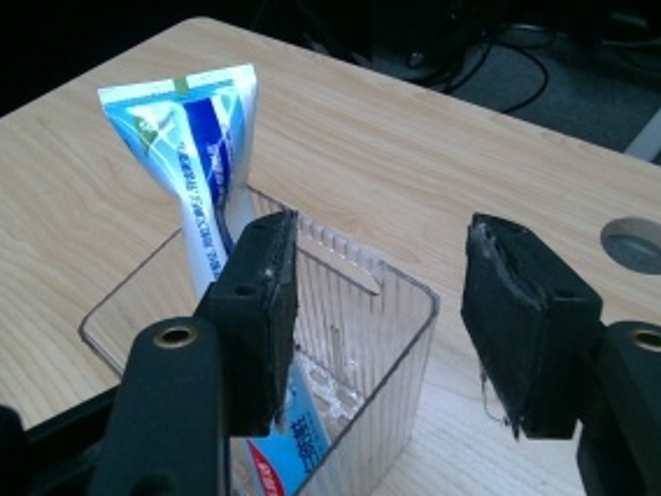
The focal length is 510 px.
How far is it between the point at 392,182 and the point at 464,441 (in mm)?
197

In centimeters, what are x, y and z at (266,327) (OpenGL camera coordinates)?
(-0.9, -1.2, -7.5)

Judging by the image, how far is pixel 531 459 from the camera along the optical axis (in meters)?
0.24

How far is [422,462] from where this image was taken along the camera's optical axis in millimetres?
250

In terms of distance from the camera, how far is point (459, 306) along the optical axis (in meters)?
0.31

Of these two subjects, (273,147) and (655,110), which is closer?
(273,147)

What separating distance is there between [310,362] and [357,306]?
84 mm

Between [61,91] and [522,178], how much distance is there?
459 mm

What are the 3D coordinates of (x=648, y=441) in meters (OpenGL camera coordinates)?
(0.035, -0.021, -0.055)

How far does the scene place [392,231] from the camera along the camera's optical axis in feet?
1.16

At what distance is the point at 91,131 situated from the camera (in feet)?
1.53

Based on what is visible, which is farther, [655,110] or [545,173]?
[655,110]

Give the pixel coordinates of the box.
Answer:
(396, 343)

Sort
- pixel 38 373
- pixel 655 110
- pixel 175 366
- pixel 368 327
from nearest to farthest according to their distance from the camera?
1. pixel 175 366
2. pixel 368 327
3. pixel 38 373
4. pixel 655 110

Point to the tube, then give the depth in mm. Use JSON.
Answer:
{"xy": [198, 168], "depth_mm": 182}

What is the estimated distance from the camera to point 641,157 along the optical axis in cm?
125.3

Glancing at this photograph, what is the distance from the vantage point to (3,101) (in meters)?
0.72

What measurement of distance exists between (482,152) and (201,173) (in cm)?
27.6

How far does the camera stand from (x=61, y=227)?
387 mm
